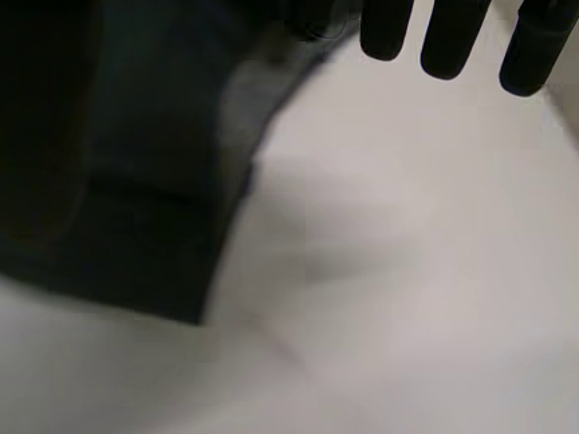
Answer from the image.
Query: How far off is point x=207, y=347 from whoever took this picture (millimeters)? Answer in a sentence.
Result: The distance from the camera to point x=207, y=347 comes out to 200 mm.
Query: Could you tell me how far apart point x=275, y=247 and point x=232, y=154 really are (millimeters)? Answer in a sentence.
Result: The straight-line distance between point x=275, y=247 and point x=232, y=154 is 50 mm.
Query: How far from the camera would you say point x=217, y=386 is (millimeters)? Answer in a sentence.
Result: As far as I can tell, point x=217, y=386 is 195 mm from the camera.
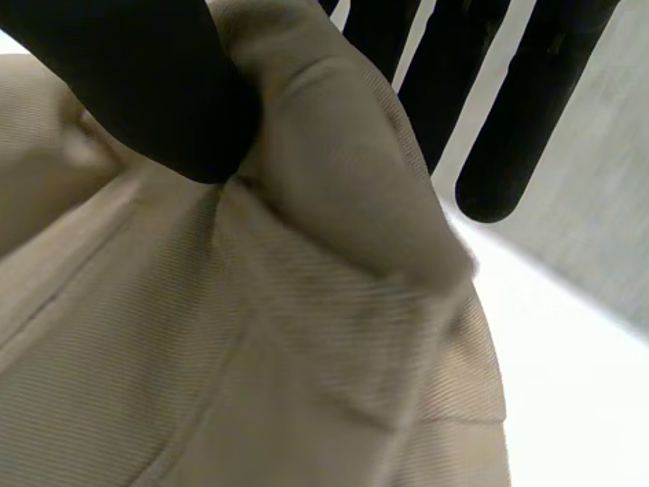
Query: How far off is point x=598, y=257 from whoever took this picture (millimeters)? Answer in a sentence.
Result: The distance from the camera to point x=598, y=257 comes out to 587 mm.
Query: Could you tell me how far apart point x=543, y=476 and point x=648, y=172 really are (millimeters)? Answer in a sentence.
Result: The straight-line distance between point x=543, y=476 and point x=648, y=172 is 357 mm.
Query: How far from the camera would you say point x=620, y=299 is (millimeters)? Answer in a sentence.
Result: As far as I can tell, point x=620, y=299 is 591 mm from the camera.
